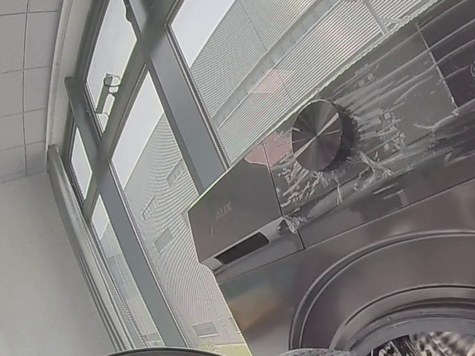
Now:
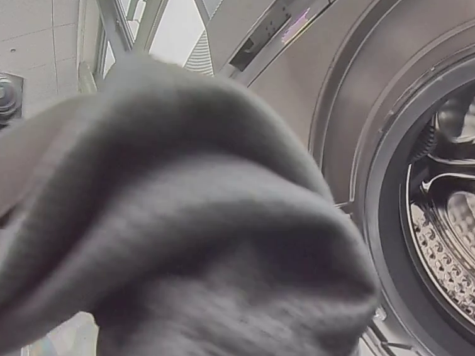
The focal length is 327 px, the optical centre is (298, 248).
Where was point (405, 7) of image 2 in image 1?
[366, 268]
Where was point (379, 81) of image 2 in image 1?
[345, 312]
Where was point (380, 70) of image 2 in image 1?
[346, 305]
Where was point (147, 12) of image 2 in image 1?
[116, 106]
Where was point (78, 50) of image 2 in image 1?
[48, 133]
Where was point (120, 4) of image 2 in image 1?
[90, 95]
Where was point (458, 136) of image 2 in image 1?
hidden
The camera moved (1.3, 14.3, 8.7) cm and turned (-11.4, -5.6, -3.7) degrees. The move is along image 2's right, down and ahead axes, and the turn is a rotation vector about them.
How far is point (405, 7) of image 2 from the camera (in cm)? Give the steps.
Same point in image 1: (366, 268)
Lens distortion: too large to triangulate
Estimated depth ≈ 20.1 cm
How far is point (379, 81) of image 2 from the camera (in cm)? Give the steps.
Same point in image 1: (345, 312)
Lens distortion: too large to triangulate
Estimated depth ≈ 25.0 cm
